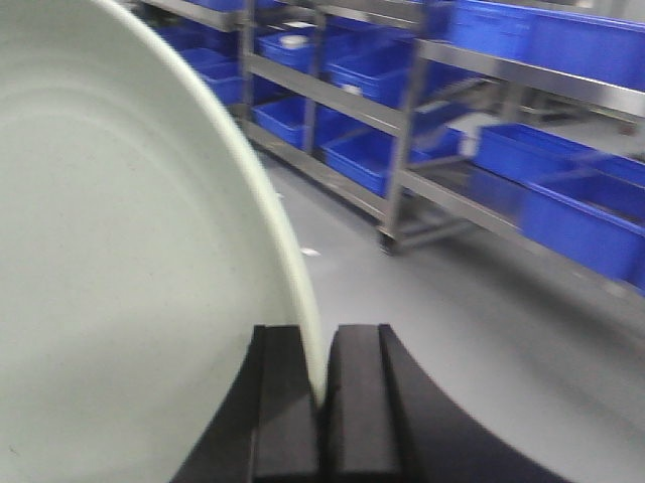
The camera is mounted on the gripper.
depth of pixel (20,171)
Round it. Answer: 14 cm
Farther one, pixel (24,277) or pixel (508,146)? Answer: Pixel (508,146)
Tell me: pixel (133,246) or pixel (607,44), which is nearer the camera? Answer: Pixel (133,246)
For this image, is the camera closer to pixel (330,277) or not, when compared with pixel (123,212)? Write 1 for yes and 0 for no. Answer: 0
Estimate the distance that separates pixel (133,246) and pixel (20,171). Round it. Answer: 4 cm
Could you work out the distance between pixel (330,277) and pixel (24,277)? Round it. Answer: 188 cm
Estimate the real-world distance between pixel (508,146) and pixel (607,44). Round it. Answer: 57 cm
